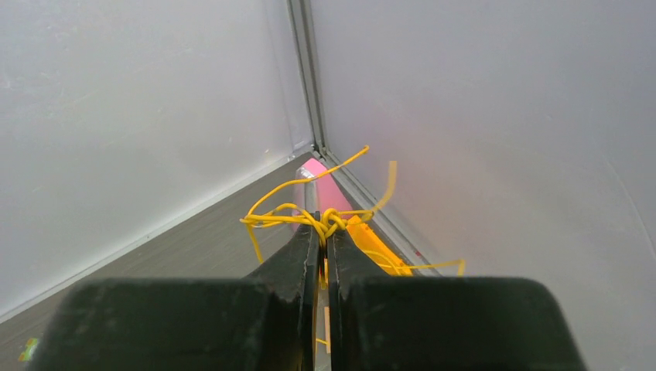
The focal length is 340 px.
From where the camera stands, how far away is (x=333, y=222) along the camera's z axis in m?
0.13

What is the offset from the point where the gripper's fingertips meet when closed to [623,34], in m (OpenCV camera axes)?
(0.208, -0.123, 0.082)

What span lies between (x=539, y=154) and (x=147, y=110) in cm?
58.0

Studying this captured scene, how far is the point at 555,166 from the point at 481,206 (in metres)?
0.14

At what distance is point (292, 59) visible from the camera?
66.6 cm

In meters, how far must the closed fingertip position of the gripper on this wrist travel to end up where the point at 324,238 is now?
0.03

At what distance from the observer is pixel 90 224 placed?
64.2cm

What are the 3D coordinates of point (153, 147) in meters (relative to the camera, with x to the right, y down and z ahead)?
(-0.326, -0.073, 0.614)

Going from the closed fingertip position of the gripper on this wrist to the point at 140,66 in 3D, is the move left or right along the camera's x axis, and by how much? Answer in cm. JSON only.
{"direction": "left", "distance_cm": 29.1}

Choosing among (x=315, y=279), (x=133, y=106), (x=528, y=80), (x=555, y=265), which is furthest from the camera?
(x=133, y=106)

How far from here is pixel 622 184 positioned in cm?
28.4

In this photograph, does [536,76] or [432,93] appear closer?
[536,76]

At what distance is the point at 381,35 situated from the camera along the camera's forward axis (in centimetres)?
45.4

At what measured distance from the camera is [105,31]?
0.46m

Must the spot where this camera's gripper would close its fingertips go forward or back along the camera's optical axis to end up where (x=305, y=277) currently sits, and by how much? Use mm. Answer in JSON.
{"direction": "back", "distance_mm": 68}

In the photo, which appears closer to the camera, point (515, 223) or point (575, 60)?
point (575, 60)

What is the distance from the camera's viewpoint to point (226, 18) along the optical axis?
1.773 ft

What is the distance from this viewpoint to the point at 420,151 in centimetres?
51.8

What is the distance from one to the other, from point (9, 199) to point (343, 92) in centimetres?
58.5

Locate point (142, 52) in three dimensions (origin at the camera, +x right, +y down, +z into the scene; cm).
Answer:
(-28.5, -20.4, 50.3)

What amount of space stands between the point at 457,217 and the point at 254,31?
0.47 m

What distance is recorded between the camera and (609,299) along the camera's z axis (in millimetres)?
355

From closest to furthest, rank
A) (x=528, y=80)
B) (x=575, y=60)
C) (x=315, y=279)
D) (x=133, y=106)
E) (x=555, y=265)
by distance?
(x=315, y=279)
(x=575, y=60)
(x=528, y=80)
(x=555, y=265)
(x=133, y=106)

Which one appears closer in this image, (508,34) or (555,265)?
(508,34)

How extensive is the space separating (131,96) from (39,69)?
0.375 ft

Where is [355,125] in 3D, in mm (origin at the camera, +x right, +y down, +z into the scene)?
(51, -121, 666)

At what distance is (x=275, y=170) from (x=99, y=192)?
1.177ft
